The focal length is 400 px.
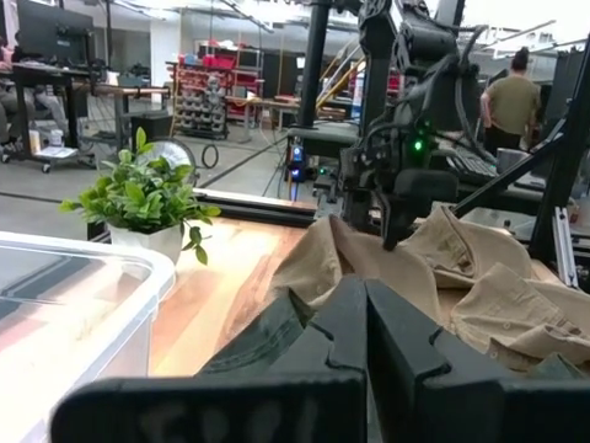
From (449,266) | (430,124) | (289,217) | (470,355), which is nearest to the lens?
(470,355)

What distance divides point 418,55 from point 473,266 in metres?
0.322

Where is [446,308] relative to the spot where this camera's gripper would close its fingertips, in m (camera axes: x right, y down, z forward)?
(0.183, 0.096, 0.406)

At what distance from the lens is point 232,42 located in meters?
4.143

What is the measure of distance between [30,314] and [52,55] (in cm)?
404.3

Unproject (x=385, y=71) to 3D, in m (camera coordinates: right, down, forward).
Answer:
(0.160, -0.264, 0.692)

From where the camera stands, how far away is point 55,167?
11.859 feet

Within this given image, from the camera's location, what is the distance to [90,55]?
373.0 cm

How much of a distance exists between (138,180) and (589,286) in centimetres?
77.2

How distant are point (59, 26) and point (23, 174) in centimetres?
128.8

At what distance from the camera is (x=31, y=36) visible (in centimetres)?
340.8

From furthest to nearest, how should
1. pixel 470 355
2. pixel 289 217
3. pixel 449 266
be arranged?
pixel 289 217
pixel 449 266
pixel 470 355

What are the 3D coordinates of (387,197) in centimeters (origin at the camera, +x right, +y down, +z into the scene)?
(11.2, -2.9, 47.0)

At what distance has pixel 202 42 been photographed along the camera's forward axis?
4.190m

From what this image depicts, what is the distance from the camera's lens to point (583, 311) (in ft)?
1.509

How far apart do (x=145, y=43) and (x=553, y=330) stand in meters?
4.651

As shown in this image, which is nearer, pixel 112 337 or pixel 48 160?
pixel 112 337

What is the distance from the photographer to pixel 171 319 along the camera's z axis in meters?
0.454

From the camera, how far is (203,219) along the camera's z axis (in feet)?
1.797

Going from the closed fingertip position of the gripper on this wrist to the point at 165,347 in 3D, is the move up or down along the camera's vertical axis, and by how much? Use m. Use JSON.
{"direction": "down", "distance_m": 0.106}

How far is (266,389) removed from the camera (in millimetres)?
36

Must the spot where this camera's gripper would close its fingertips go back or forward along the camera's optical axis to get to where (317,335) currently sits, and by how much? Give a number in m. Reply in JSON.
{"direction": "back", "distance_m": 0.037}

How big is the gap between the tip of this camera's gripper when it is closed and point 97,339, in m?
0.130

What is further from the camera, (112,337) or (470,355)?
(112,337)

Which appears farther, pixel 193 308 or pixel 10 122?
pixel 10 122

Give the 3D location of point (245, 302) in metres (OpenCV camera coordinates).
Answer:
(-0.060, 0.100, 0.499)

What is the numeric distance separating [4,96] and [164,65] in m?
1.413
